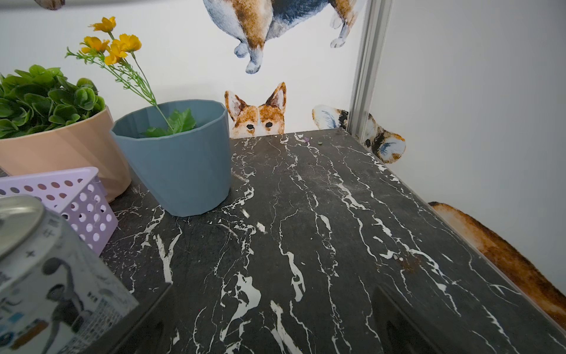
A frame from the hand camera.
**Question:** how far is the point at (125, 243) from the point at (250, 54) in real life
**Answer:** roughly 0.393 m

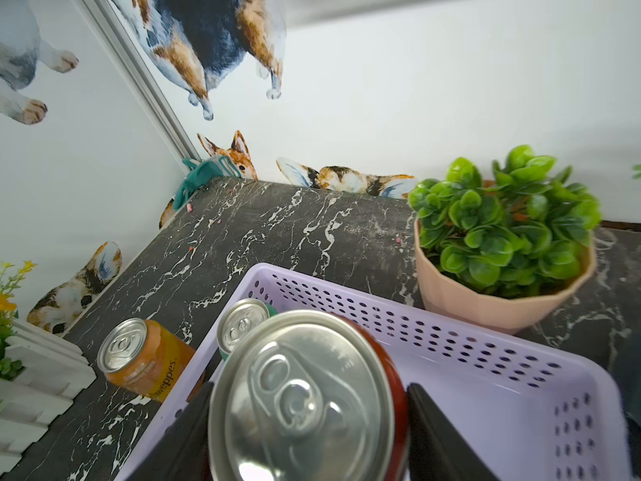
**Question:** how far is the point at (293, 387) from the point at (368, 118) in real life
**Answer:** roughly 0.419 m

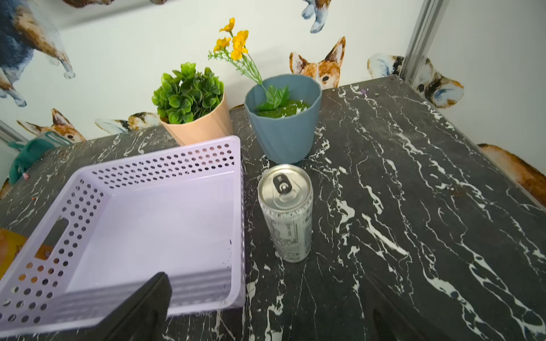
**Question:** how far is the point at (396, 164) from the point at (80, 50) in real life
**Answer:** roughly 0.748 m

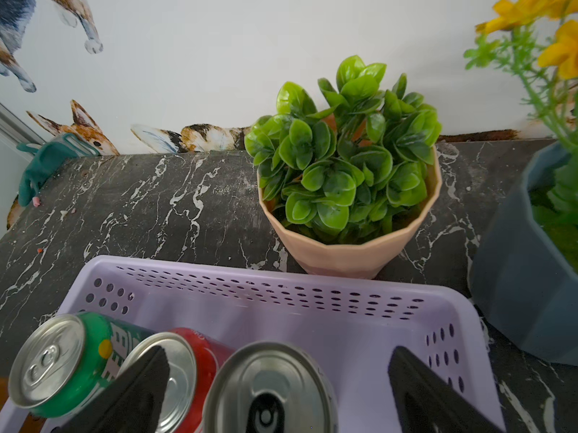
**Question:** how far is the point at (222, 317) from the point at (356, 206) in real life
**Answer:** roughly 0.192 m

